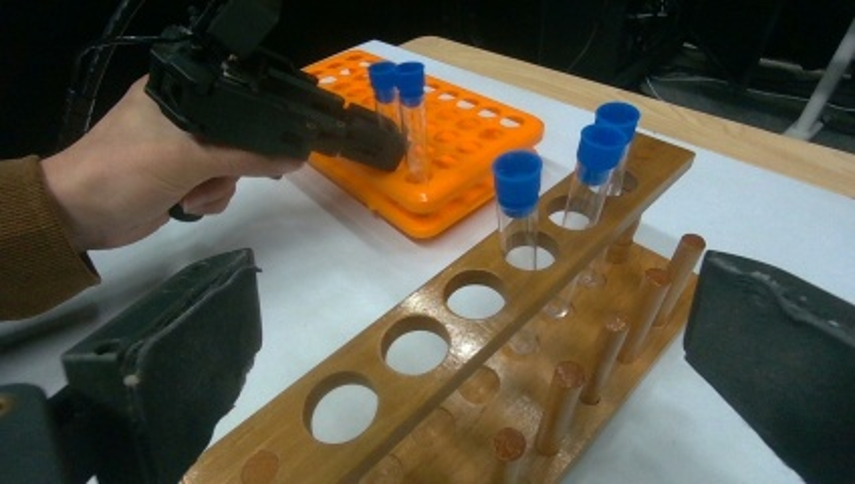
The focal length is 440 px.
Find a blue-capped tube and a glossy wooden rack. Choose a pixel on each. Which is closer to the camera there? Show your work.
Blue-capped tube: at (517, 166), depth ≈ 14.9 cm
Glossy wooden rack: at (450, 432), depth ≈ 19.3 cm
Comparison: 14.9 < 19.3
Answer: blue-capped tube
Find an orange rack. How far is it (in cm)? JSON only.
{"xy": [478, 128], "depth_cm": 31.4}
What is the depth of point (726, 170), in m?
0.330
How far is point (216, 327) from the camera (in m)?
0.072
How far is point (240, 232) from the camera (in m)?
0.329
